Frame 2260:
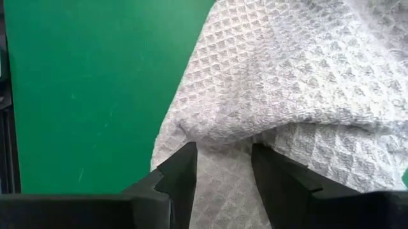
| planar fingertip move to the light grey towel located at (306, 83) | right by 3.7cm and up by 3.6cm |
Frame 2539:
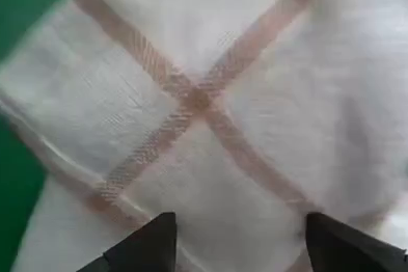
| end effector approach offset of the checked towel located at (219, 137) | 1.7cm |
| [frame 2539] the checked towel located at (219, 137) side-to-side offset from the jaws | left by 0.7cm |
